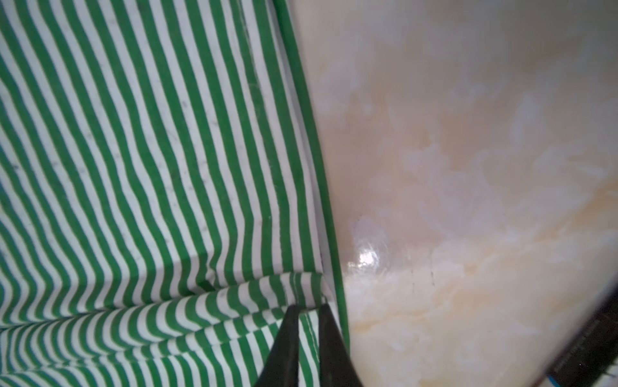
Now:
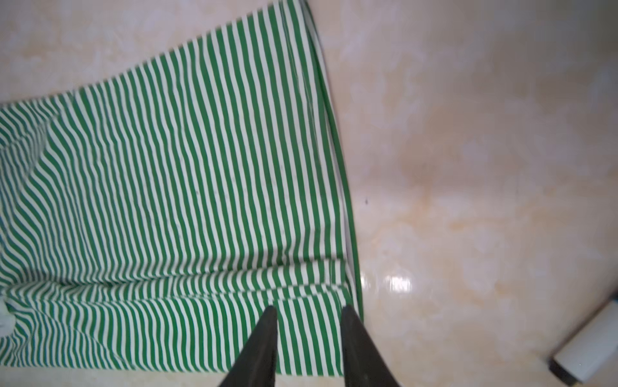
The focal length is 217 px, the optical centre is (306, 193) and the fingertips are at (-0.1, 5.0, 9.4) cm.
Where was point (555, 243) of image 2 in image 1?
[482, 326]
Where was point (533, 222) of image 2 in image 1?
[455, 306]
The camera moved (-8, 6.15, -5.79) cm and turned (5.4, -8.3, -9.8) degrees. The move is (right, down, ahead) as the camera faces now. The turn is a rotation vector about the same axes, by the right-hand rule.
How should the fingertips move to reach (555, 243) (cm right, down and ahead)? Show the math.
Same point in image 1: (482, 326)
Lens distortion: small
Without the rotation = (482, 326) rotated by (-5.4, 8.3, 9.8) degrees = (524, 417)
Shift in y = 417 - 243 = 174 px
Pixels from centre = 417 - 193 = 224 px
Depth = (focal length · move down - pixels from centre · move ahead) / shift = (217 · 6.15 - 224 · (-5.79)) / 174 = (1334.55 - (-1296.96)) / 174 = 2631.51 / 174 = 15.1 cm
Right of the camera ≈ 17.4 cm
Down from the camera ≈ 3.3 cm
From the fingertips = (right, down, depth) - fingertips = (17.4, 3.3, 15.1) - (-0.1, 5.0, 9.4) = (17.5, -1.7, 5.7) cm
Would the fingertips close on that exact spot? no
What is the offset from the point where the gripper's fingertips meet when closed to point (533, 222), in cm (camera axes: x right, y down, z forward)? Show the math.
Same point in image 1: (455, 306)
Lens distortion: small
Without the rotation = (455, 306) rotated by (-5.4, 8.3, 9.8) degrees = (490, 381)
Shift in y = 381 - 222 = 159 px
Pixels from centre = 381 - 193 = 188 px
Depth = (focal length · move down - pixels from centre · move ahead) / shift = (217 · 6.15 - 188 · (-5.79)) / 159 = (1334.55 - (-1088.52)) / 159 = 2423.07 / 159 = 15.2 cm
Right of the camera ≈ 16.0 cm
Down from the camera ≈ 1.9 cm
From the fingertips = (right, down, depth) - fingertips = (16.0, 1.9, 15.2) - (-0.1, 5.0, 9.4) = (16.1, -3.1, 5.8) cm
Would the fingertips close on that exact spot? no
